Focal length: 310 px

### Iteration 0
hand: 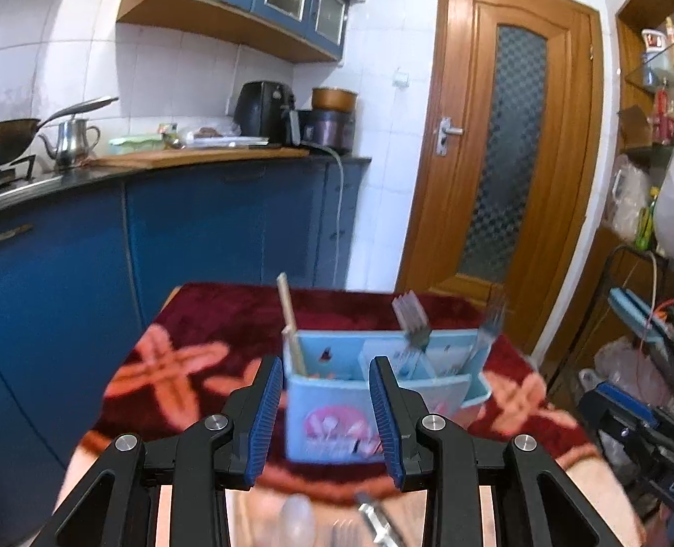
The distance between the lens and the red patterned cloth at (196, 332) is 39 centimeters.
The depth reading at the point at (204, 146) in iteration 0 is 86 centimeters.

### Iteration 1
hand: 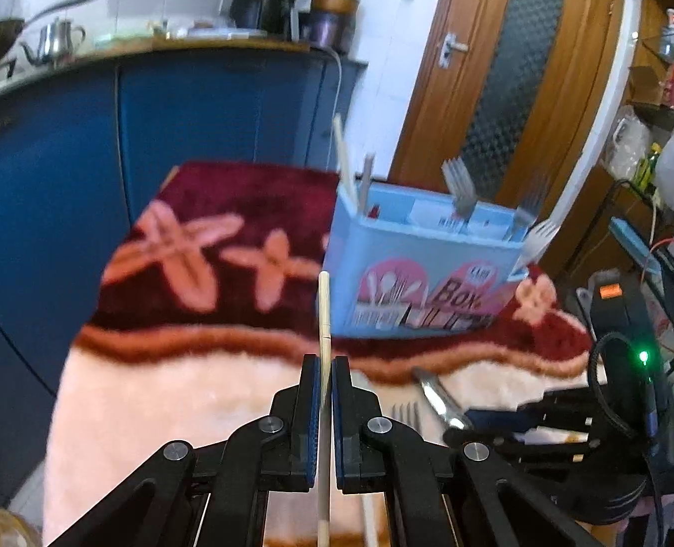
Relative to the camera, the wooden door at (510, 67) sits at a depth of 98 centimeters.
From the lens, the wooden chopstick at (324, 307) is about 14 centimeters away.

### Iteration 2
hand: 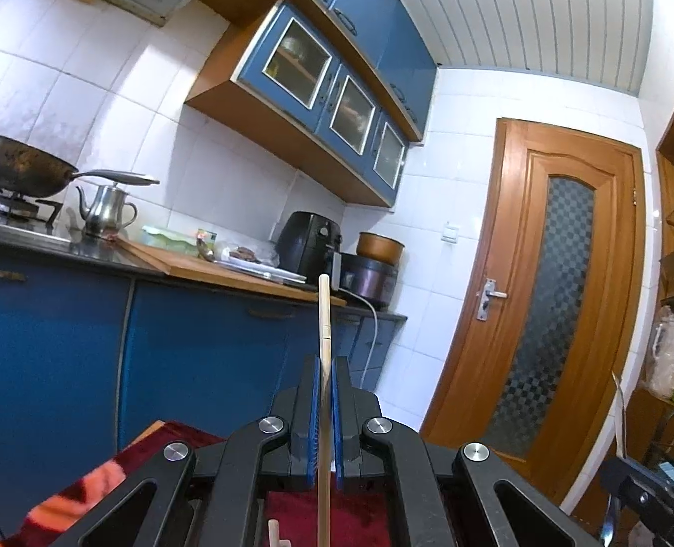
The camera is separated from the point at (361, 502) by 31 centimeters.

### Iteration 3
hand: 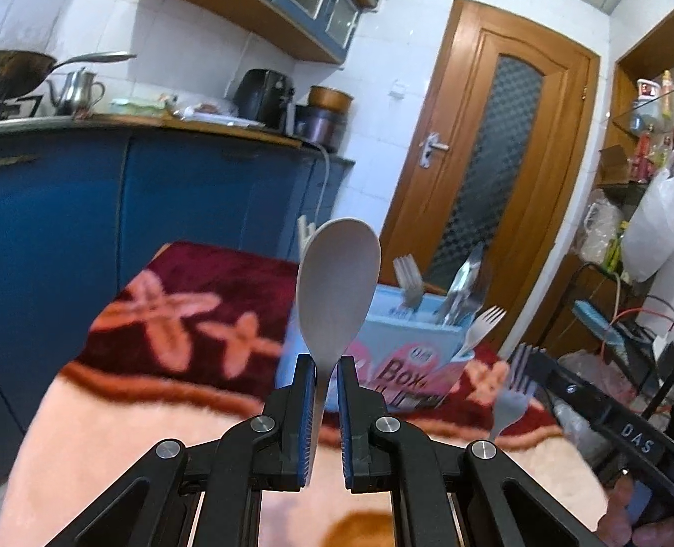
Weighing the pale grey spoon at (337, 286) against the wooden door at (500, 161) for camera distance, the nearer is the pale grey spoon.
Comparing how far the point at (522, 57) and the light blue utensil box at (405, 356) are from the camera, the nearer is the light blue utensil box at (405, 356).
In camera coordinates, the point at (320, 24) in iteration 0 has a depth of 110 centimeters.
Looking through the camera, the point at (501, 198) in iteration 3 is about 132 centimeters away.
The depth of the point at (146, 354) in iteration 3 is 25 centimeters.
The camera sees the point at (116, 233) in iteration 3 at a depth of 54 centimeters.
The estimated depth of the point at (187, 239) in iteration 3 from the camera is 77 centimeters.
